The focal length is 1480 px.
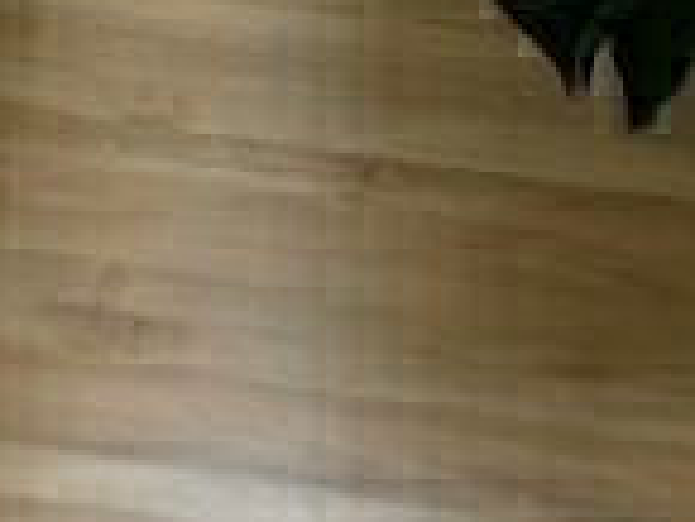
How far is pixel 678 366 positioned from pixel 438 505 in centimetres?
4.1

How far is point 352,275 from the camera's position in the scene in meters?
0.224

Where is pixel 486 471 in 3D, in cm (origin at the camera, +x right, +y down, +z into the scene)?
(2.1, 3.1, 21.7)

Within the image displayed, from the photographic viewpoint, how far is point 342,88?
9.04 inches

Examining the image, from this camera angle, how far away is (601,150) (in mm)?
225

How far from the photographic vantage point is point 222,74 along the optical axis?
0.231 metres

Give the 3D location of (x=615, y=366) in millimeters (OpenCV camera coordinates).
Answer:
(40, 16, 219)

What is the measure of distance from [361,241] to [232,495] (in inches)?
1.70

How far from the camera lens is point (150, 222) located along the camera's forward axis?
0.227m

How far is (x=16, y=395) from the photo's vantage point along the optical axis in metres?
0.224

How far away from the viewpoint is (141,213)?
22.8 centimetres

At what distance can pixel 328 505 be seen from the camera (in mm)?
218

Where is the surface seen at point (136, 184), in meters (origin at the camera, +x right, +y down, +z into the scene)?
(-0.033, -0.012, 0.229)

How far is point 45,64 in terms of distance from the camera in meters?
0.233

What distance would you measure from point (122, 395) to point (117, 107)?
0.045m

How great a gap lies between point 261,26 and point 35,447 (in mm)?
74

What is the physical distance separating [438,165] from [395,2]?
2.7cm

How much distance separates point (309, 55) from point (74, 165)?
0.132 feet
